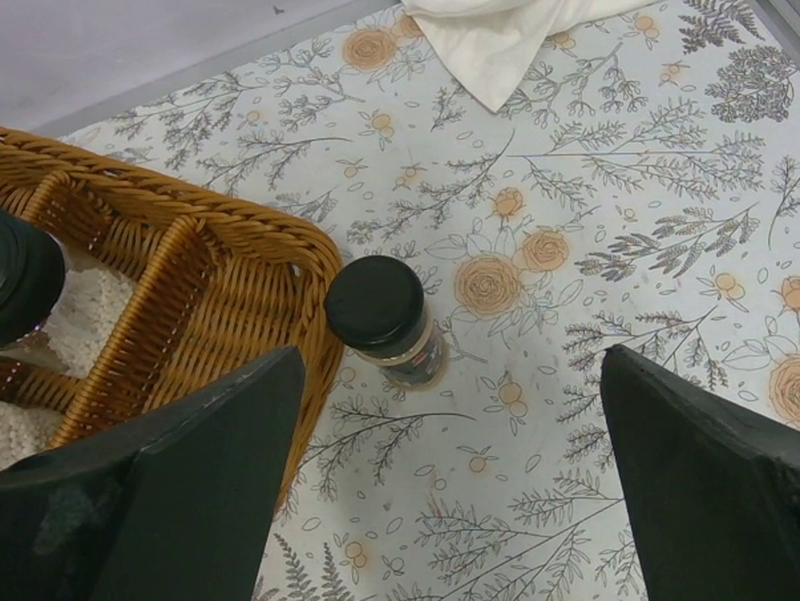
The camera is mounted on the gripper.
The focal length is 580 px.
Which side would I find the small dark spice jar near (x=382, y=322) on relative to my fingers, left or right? Left.
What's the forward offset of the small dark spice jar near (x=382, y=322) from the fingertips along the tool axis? About 5.6 cm.
